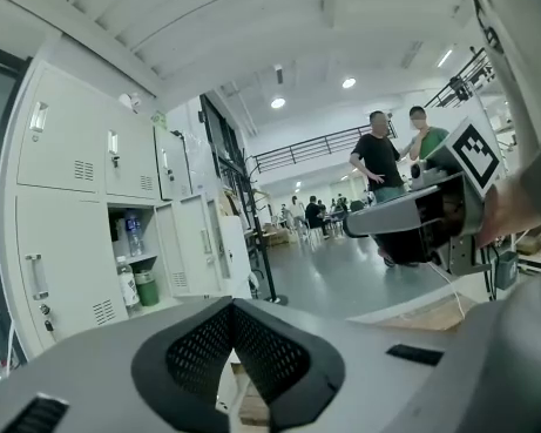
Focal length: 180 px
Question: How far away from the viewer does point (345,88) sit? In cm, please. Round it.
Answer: Approximately 468 centimetres.

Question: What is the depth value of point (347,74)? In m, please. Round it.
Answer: Maybe 4.08 metres.

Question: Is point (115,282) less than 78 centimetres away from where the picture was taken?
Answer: yes

